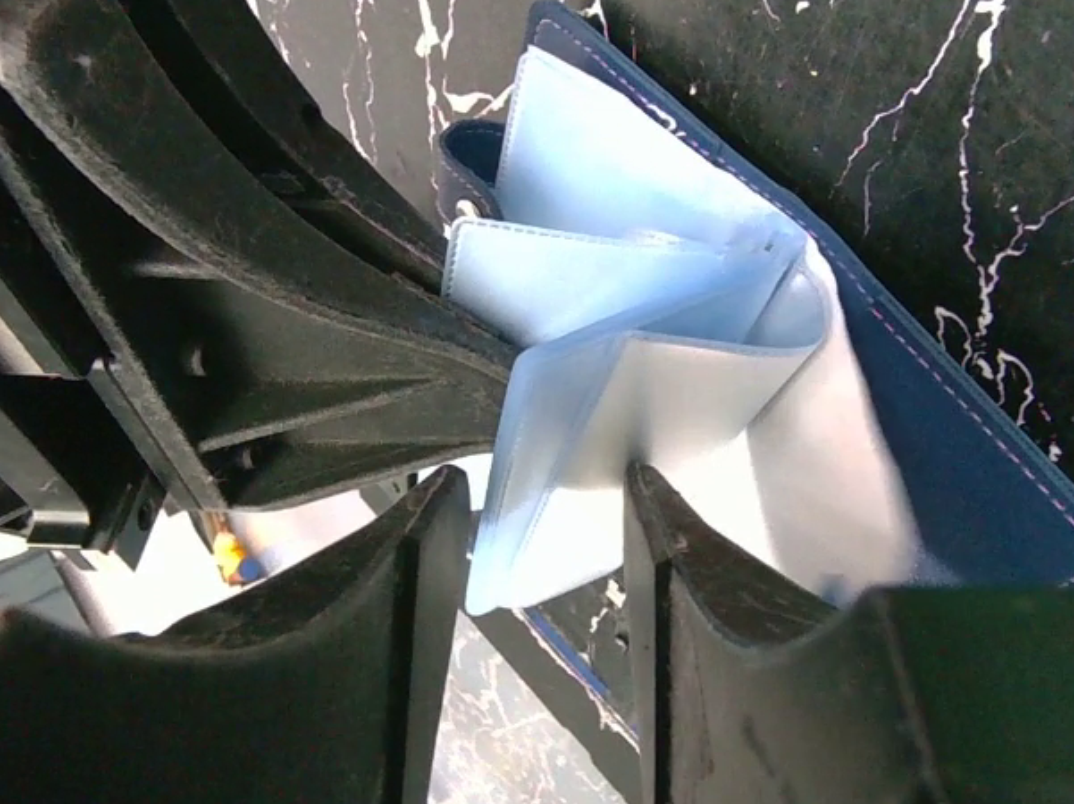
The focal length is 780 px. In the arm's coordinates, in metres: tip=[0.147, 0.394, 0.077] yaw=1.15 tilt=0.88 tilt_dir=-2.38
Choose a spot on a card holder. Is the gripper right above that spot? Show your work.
Card holder: at (728, 361)
Where the gripper would land: (736, 368)
Error right in the picture ~ 0.024 m
Error up in the picture ~ 0.028 m
Picture right, in the arm's axes = (cos(yaw), sin(yaw)) = (cos(1.15), sin(1.15)) = (0.408, 0.913)
Picture up, in the arm's axes = (-sin(yaw), cos(yaw)) = (-0.913, 0.408)
Move = error right * picture right + error up * picture up = 0.024 * (0.408, 0.913) + 0.028 * (-0.913, 0.408) = (-0.016, 0.033) m
Goal = tip + move = (0.147, 0.394) + (-0.016, 0.033) = (0.131, 0.427) m
Length of the move = sqrt((-0.016)**2 + 0.033**2) = 0.037 m
Lined up (within 0.02 m)? 0.037 >= 0.02, so no
